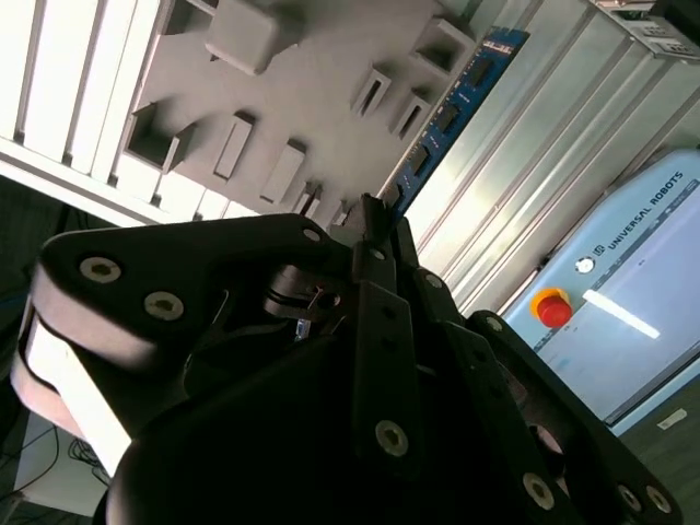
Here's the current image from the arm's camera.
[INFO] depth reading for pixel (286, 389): 2.9 inches
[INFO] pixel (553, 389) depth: 4.2 inches
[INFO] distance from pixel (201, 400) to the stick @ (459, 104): 4.9 inches
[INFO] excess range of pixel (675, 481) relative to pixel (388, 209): 74.7 inches
